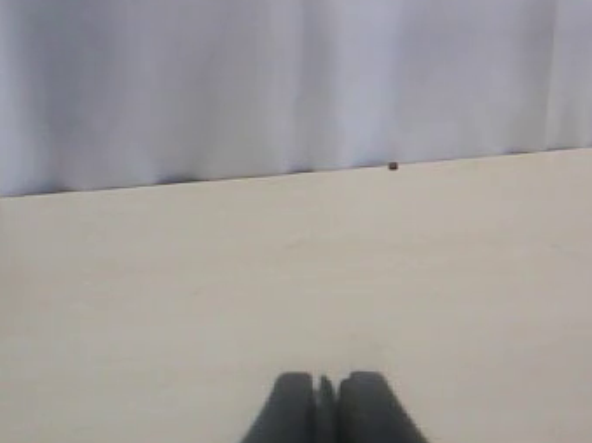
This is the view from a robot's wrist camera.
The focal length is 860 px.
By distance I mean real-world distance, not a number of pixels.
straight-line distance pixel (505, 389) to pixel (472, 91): 29.3 centimetres
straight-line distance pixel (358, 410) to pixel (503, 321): 39.8 centimetres
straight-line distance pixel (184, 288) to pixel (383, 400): 44.5 centimetres
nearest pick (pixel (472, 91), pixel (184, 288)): pixel (184, 288)
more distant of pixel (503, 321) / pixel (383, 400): pixel (503, 321)
